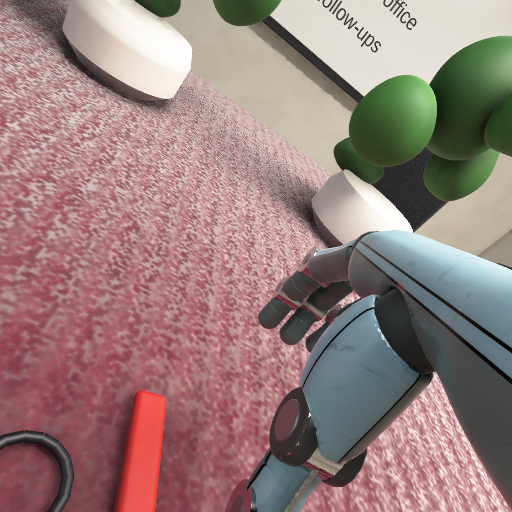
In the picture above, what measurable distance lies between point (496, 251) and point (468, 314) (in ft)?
14.490

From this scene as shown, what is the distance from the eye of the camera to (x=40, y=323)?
12.10 inches

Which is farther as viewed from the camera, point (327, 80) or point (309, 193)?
point (327, 80)

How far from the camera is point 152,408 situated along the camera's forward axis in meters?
0.302

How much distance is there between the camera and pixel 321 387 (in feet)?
0.351

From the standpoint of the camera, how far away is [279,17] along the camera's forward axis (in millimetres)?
2635

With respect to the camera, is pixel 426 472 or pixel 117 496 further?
pixel 426 472

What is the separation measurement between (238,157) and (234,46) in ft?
7.963

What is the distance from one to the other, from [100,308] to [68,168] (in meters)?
0.220

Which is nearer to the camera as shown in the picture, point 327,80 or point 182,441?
point 182,441

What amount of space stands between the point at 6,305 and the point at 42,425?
0.104 metres

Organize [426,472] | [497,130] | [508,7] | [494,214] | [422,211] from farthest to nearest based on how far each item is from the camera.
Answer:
[494,214] → [508,7] → [422,211] → [497,130] → [426,472]

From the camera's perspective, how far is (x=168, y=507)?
0.269 metres

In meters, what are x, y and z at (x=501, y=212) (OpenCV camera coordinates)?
(2.419, -0.429, 3.657)

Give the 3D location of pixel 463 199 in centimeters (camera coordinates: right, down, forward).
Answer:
(200.4, -54.6, 358.4)

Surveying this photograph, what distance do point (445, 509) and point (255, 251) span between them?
0.427m

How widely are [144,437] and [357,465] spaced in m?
0.219

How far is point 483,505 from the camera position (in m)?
0.508

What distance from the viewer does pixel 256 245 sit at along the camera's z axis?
63.6 centimetres

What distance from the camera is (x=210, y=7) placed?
2.743m

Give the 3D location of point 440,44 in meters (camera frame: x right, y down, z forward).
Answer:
(1.349, -1.547, 2.714)

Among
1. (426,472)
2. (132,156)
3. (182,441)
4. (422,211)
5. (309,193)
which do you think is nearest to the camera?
(182,441)

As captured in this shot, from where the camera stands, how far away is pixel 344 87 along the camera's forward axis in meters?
2.903
